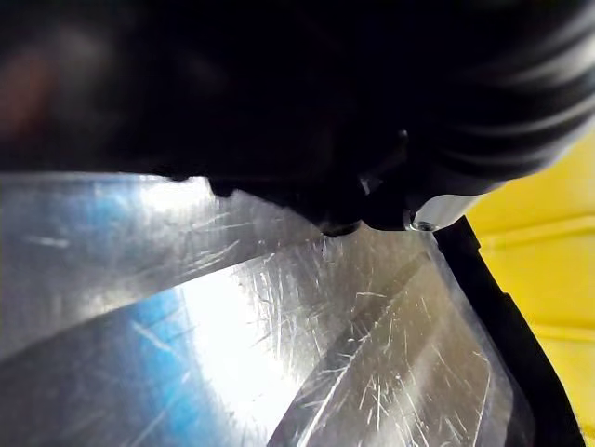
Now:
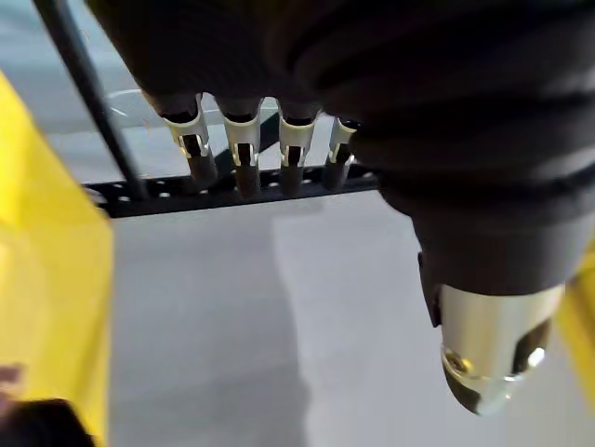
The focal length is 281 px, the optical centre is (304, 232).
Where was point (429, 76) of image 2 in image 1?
on the gripper
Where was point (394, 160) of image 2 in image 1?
on the gripper
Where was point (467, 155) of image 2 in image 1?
on the gripper
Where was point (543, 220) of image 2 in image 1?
on the gripper
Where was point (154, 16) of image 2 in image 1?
on the gripper
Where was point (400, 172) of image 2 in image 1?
on the gripper
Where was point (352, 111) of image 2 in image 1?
on the gripper
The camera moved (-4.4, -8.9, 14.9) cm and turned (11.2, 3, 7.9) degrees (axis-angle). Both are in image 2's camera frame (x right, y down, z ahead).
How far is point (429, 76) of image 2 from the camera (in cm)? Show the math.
Match in image 1: it moves with the camera, so can't triangulate
Estimated depth ≈ 5.2 cm
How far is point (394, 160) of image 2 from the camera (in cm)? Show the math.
Match in image 1: it moves with the camera, so can't triangulate
Estimated depth ≈ 6.7 cm
